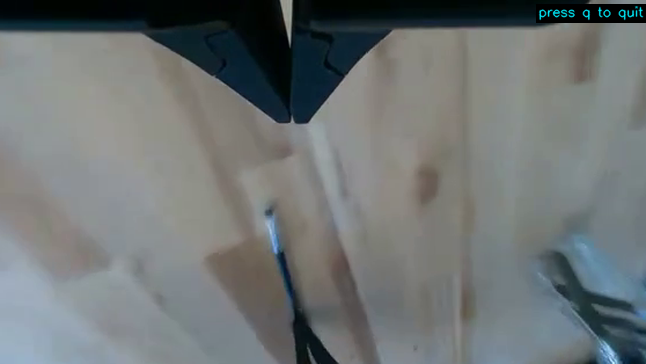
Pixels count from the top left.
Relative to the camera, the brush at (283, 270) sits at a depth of twenty-six centimetres.
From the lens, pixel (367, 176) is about twenty-three centimetres away.
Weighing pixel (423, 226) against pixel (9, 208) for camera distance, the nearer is pixel (9, 208).
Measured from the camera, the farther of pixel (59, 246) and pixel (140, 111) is pixel (59, 246).
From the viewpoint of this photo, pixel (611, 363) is thirty centimetres away.
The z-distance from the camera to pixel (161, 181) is twenty centimetres.
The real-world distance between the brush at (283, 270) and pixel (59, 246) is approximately thirteen centimetres.
